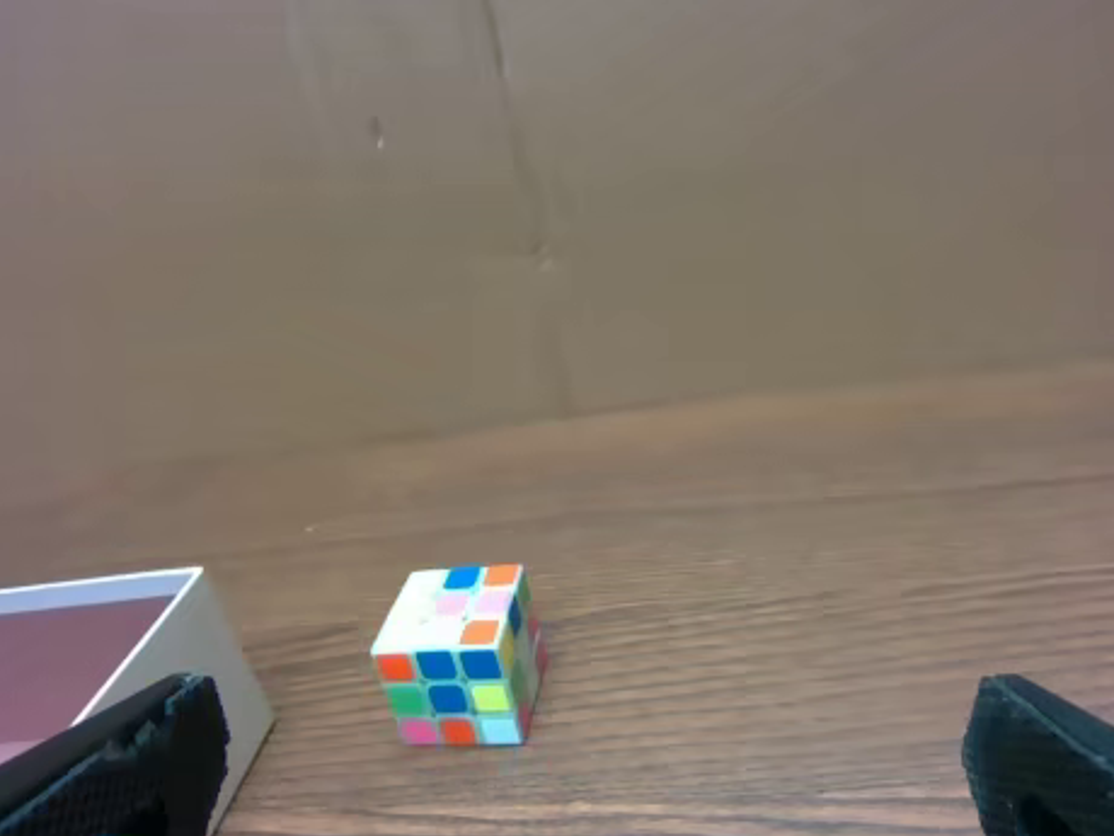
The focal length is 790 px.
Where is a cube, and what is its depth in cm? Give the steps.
Pixel: (458, 655)
Opposite edges: (458, 568), (458, 745)
Apparent size = 745 - 568 = 177 px
True size ~ 7.7 cm
Depth = focal length * true size / apparent size = 790 * 7.7 / 177 = 34.4 cm
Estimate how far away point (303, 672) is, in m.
0.412
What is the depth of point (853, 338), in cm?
59.2
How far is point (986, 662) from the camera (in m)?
0.335
